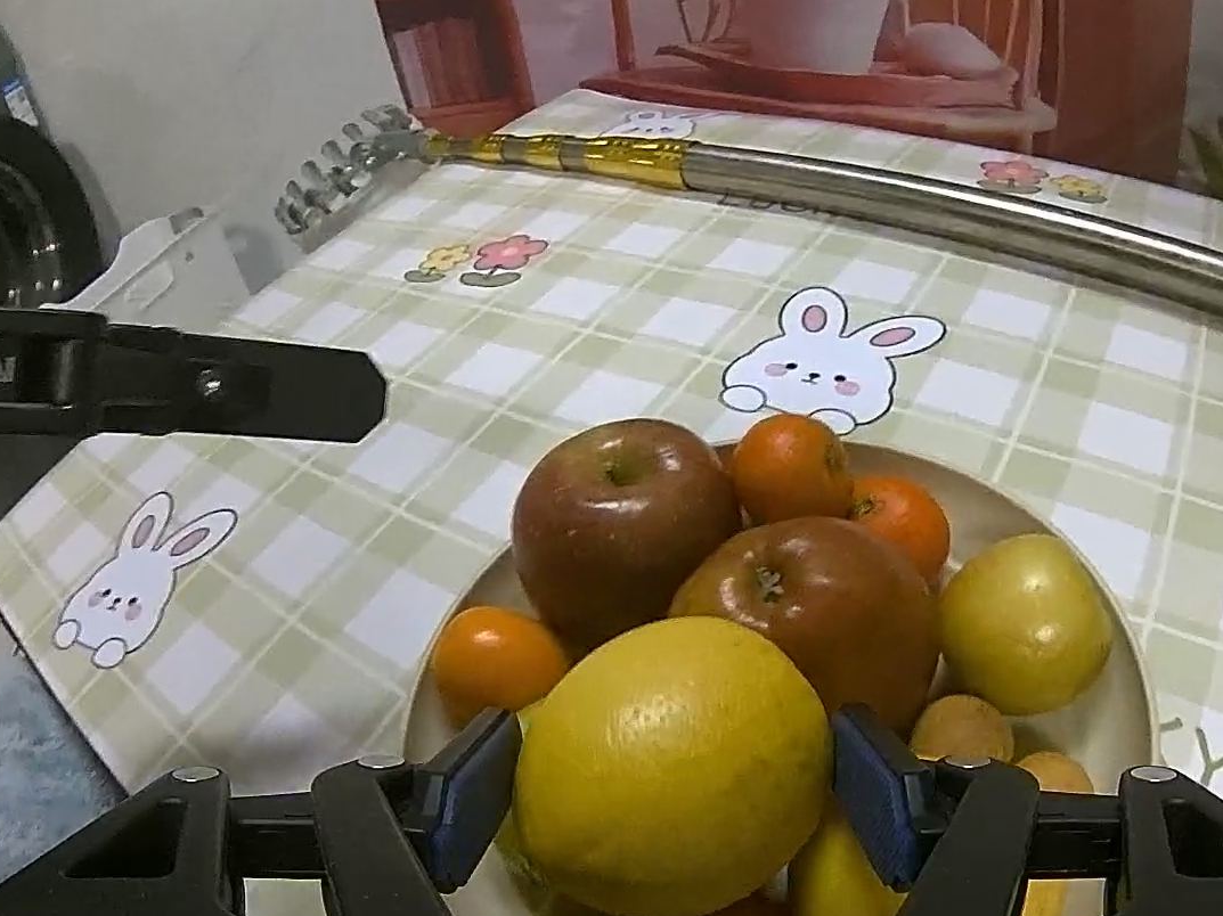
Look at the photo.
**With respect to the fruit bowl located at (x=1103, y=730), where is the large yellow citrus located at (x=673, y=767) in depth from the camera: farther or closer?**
Closer

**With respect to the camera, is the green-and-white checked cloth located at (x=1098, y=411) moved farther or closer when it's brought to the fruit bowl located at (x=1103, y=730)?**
Closer

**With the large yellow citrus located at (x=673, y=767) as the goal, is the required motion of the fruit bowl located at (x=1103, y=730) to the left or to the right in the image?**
Left

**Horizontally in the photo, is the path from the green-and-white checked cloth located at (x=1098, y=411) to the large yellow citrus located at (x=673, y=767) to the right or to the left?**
Left

